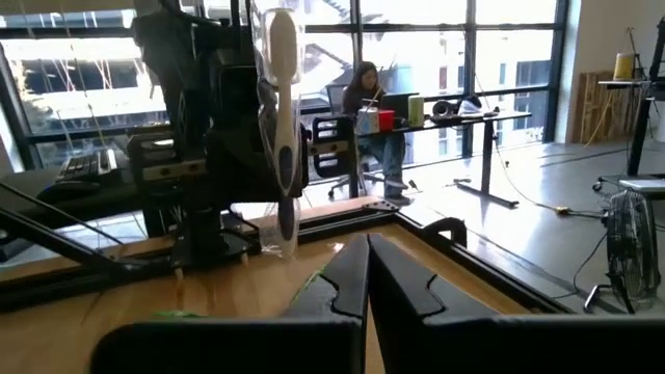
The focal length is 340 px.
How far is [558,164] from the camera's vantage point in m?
4.07

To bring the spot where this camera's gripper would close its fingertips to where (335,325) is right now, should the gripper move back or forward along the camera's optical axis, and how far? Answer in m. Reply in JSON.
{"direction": "back", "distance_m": 0.074}

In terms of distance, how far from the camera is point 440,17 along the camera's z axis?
387.0 cm

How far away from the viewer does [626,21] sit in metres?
4.30

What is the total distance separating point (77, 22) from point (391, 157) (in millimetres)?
2882

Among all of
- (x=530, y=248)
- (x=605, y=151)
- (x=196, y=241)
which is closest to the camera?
(x=196, y=241)

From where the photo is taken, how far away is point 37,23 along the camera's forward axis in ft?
8.90

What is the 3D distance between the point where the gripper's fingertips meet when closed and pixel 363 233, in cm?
56.2

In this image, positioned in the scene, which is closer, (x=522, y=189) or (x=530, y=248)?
(x=530, y=248)

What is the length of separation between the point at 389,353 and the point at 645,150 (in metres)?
4.76

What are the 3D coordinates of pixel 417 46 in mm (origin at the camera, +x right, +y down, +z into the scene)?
(892, -1602, 3831)

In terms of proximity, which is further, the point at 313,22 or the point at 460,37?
the point at 460,37

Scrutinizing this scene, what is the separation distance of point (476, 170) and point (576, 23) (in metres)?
2.45

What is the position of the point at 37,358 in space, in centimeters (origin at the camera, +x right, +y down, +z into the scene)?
(-35.7, 20.4, 39.4)

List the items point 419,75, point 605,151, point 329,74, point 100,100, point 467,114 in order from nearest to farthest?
point 467,114 → point 100,100 → point 329,74 → point 419,75 → point 605,151

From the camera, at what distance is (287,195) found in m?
0.21

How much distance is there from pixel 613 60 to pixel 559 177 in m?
2.19

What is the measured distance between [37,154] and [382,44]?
3458 millimetres

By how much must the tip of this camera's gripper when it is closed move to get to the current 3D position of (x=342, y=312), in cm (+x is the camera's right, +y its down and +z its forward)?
(-1.0, 0.4, -5.0)

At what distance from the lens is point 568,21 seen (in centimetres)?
437.6

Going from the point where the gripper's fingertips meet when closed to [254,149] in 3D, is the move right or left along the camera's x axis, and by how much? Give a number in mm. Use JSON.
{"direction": "left", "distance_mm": 73}

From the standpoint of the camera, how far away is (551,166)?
13.131 ft

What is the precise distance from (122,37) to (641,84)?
166.48 inches

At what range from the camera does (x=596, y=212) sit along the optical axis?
2.68 metres

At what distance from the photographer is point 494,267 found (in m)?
0.48

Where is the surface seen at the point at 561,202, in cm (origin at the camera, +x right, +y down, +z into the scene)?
(196.5, 14.1, 294.3)

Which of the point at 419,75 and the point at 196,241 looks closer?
the point at 196,241
